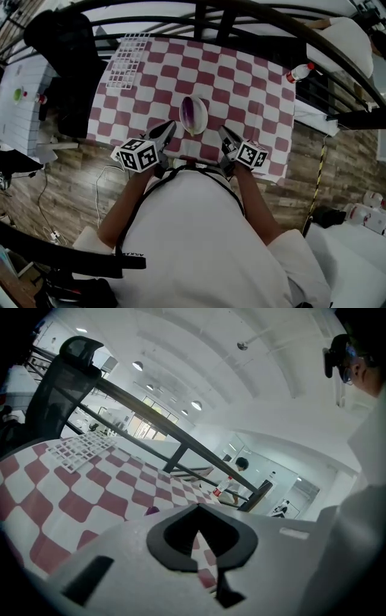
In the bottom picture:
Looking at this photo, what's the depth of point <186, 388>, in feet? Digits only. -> 13.2
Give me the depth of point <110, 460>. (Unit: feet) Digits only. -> 1.1
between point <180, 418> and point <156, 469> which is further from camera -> point <180, 418>
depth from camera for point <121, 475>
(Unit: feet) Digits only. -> 1.1
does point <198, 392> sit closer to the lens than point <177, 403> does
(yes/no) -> yes
